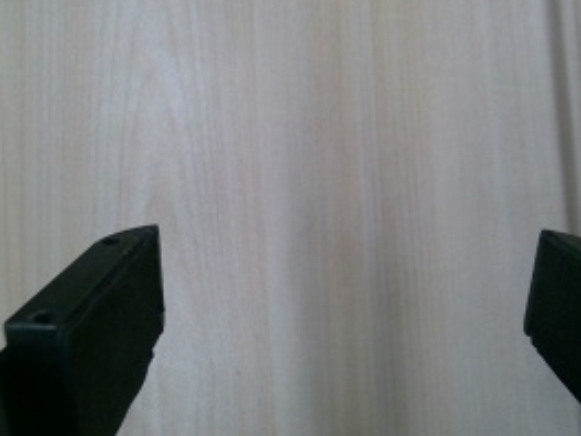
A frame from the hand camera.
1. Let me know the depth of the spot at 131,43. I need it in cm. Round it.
17 cm
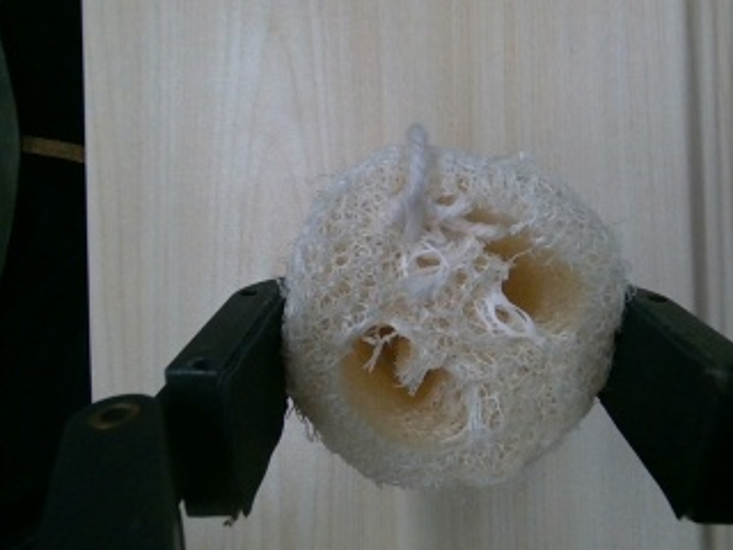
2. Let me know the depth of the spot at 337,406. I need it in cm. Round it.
7 cm
